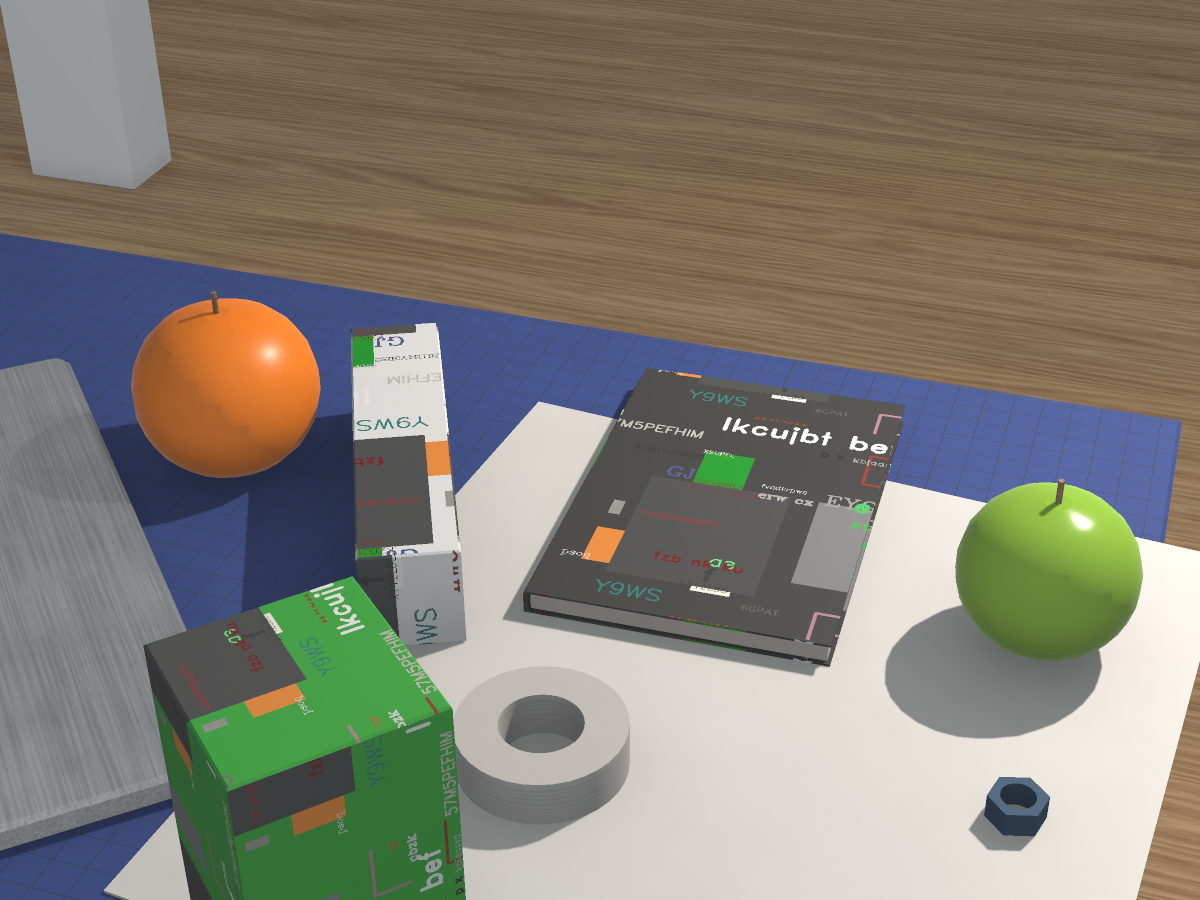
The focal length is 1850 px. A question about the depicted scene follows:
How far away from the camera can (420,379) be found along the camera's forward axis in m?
0.83

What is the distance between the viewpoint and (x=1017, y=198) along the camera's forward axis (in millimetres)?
2936

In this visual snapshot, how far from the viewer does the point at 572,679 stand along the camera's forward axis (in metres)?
0.70

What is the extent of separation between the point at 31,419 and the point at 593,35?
2.81 metres

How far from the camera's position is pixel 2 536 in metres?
0.79

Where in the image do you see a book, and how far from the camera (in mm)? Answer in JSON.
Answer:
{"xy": [723, 516], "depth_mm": 799}

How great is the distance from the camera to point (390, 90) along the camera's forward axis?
10.945ft

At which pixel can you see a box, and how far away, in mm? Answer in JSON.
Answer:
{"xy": [405, 484], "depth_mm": 760}

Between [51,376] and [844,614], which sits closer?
[844,614]

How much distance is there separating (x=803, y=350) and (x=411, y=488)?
182.6 centimetres

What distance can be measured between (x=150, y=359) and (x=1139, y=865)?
459 millimetres

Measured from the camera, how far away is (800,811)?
66.4cm

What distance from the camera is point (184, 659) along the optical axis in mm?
554

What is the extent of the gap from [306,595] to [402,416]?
0.23m

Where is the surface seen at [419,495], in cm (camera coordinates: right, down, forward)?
(-7.3, 1.9, 75.3)

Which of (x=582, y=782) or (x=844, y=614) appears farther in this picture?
(x=844, y=614)

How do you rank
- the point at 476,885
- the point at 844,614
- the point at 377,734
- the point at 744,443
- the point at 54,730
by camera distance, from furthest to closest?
the point at 744,443 → the point at 844,614 → the point at 54,730 → the point at 476,885 → the point at 377,734

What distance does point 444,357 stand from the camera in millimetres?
939

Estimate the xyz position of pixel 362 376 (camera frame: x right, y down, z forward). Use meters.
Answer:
(-0.107, -0.033, 0.833)
